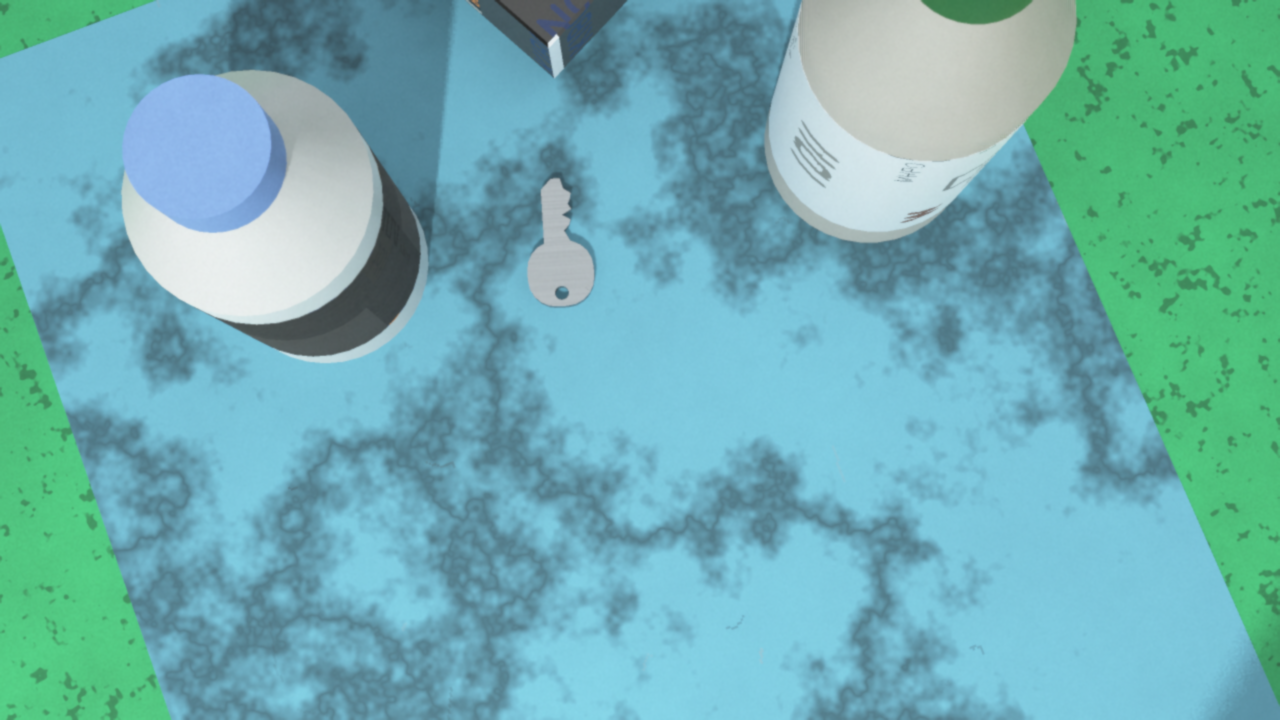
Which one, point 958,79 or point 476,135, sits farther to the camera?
point 476,135

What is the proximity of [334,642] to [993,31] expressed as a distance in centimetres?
24.0

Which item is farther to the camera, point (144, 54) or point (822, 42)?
point (144, 54)

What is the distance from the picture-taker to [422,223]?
0.41 metres

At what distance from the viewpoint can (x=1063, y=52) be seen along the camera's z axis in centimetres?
30.8

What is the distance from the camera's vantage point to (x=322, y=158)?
0.31 meters

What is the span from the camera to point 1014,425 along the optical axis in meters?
0.41

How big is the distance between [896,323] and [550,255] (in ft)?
0.33

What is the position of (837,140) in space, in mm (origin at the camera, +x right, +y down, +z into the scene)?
(46, -51, 334)

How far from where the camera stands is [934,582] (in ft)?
1.31

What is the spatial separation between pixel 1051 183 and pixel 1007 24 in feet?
0.45

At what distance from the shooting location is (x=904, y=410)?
406mm

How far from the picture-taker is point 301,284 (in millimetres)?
320

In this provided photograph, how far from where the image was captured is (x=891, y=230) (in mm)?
397

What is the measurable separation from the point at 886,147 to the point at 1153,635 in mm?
171

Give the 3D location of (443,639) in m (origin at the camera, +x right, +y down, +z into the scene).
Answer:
(-0.055, 0.078, 0.398)
